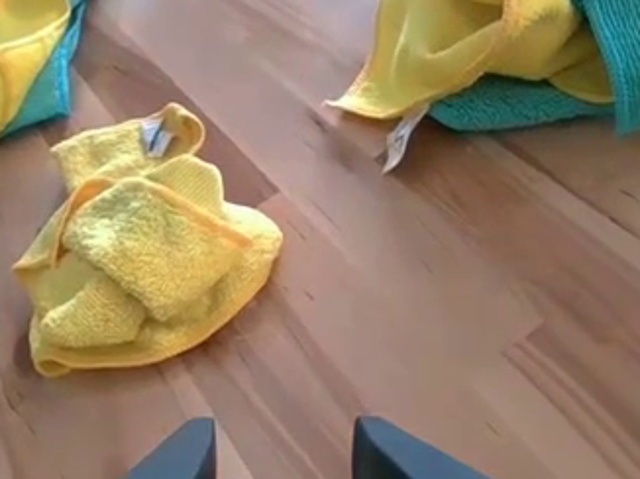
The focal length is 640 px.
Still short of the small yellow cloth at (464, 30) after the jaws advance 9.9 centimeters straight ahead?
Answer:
yes
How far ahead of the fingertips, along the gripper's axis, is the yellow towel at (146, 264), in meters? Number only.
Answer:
0.173
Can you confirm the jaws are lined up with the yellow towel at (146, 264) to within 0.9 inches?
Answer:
no
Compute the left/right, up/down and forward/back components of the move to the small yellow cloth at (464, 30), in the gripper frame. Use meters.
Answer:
right: 0.088, up: 0.083, forward: 0.206
